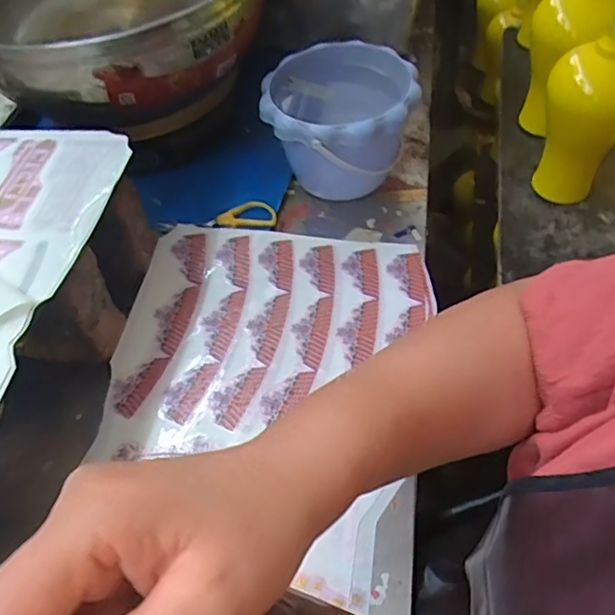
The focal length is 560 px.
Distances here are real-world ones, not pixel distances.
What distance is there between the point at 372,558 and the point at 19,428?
12.08 inches

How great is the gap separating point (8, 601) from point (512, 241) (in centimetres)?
61.6

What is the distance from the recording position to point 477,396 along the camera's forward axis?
30.1 centimetres

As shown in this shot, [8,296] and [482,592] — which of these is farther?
[8,296]

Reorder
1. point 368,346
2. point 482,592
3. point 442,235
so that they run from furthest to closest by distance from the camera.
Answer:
point 442,235
point 368,346
point 482,592

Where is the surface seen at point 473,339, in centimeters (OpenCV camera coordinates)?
(8.9, 1.7, 29.9)

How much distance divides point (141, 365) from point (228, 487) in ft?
1.124

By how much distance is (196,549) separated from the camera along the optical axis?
0.171 m

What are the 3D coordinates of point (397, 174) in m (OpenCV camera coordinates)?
(0.103, -0.152, 0.641)

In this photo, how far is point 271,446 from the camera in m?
0.216

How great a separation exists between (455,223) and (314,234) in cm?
69.6

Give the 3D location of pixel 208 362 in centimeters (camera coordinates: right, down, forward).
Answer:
(-8.9, 5.0, 50.8)

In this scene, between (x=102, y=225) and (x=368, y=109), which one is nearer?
(x=102, y=225)

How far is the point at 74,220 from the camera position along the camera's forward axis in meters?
0.437

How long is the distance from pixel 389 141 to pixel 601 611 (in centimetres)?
43.2

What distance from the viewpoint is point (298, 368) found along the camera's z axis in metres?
0.494

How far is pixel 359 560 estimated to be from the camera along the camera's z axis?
0.399 meters

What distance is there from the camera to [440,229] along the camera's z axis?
3.891 feet

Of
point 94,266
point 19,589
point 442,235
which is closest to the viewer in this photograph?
point 19,589

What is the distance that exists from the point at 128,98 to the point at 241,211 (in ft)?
0.504

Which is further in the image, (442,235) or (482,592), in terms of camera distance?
(442,235)

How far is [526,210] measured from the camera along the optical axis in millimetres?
695

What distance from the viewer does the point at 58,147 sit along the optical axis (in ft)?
1.607
